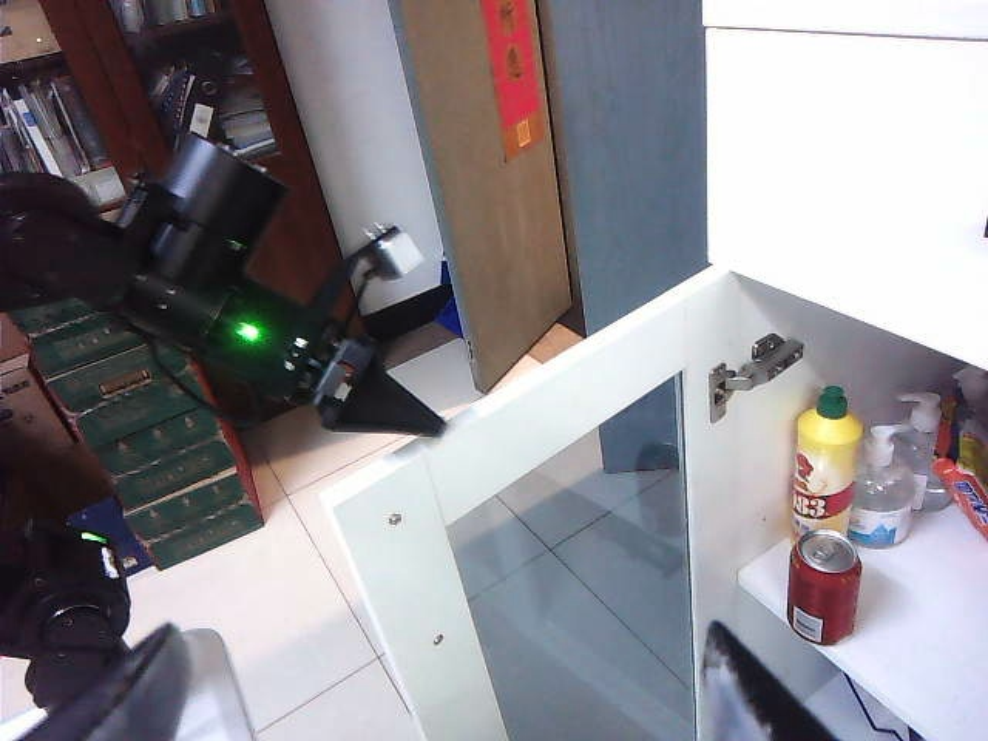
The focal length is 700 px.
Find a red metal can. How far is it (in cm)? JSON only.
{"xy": [825, 564], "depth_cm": 68.3}
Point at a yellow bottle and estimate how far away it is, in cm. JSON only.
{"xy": [828, 431], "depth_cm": 71.2}
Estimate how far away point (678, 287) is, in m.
0.588
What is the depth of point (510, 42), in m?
1.829
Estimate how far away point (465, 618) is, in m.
0.552
